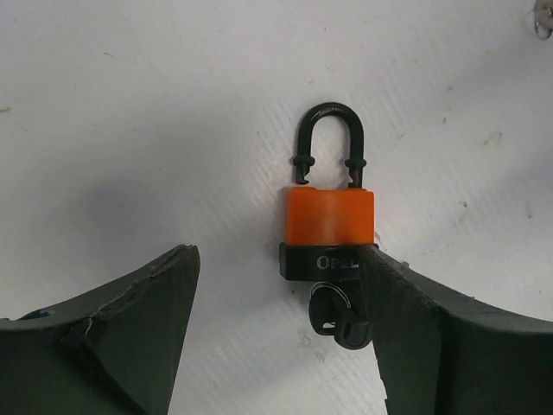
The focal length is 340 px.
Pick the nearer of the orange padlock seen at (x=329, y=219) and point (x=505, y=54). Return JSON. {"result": "orange padlock seen at (x=329, y=219)"}
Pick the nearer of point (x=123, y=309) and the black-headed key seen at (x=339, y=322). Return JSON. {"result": "point (x=123, y=309)"}
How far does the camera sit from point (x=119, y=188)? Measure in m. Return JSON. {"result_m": 0.156}
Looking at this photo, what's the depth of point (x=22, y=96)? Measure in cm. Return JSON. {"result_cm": 14.6}
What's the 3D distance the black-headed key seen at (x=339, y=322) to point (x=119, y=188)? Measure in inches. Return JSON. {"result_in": 4.7}
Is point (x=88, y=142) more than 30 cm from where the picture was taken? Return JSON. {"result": false}
